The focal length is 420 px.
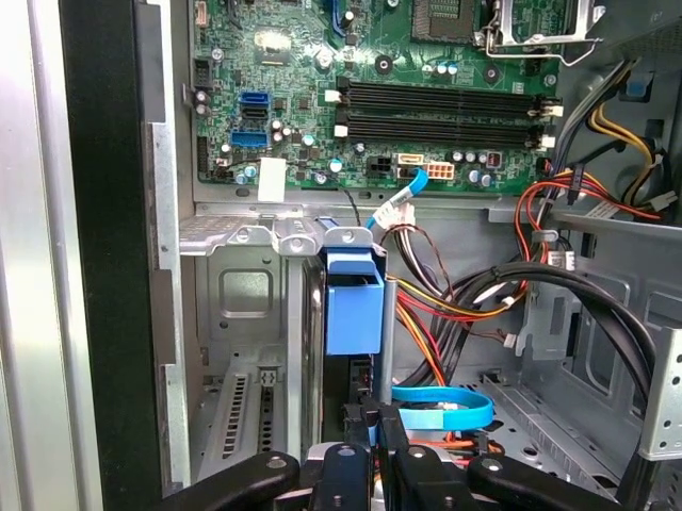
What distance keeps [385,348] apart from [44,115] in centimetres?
13.9

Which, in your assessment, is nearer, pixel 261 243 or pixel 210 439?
pixel 261 243

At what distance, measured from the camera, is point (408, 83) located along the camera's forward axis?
284 millimetres

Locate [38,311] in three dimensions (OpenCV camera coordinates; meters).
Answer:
(-0.090, 0.015, 0.124)

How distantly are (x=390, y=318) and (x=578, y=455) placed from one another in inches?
6.76

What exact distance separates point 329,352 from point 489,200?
21.5 centimetres

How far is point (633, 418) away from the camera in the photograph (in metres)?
0.232

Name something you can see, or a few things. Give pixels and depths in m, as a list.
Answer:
- disk [352, 309]: 0.156 m
- motherboard [373, 96]: 0.277 m

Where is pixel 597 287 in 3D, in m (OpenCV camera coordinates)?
(0.145, 0.015, 0.237)

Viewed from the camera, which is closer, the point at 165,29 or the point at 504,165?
the point at 165,29

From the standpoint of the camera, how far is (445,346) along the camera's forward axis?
0.276 m

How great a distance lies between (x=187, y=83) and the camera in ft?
0.837

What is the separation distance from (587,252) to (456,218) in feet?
0.298

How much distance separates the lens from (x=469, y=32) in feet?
0.926

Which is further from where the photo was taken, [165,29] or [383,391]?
[383,391]

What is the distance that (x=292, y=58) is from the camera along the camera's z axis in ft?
0.890

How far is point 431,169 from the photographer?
0.945 ft

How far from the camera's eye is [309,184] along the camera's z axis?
28.7 cm
